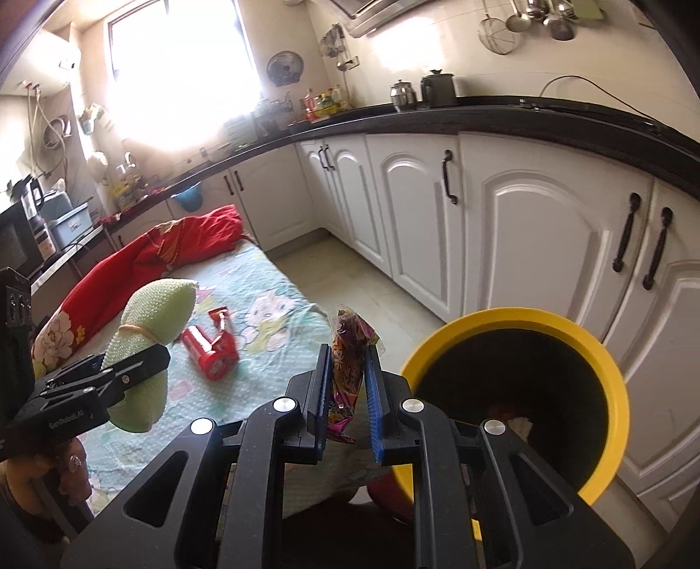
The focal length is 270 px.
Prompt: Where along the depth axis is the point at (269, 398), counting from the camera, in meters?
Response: 0.228 meters

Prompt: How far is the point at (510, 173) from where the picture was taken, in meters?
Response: 0.382 meters

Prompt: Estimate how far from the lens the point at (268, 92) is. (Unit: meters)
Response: 1.562 meters

